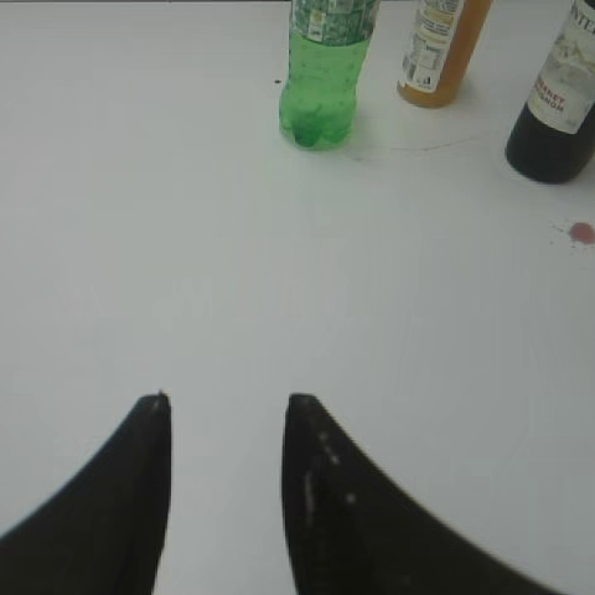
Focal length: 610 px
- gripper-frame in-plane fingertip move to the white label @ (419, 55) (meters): right: 0.151, then up: 0.070
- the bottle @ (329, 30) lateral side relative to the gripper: right
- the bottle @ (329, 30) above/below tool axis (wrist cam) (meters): up: 0.085
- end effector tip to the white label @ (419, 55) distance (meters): 0.432
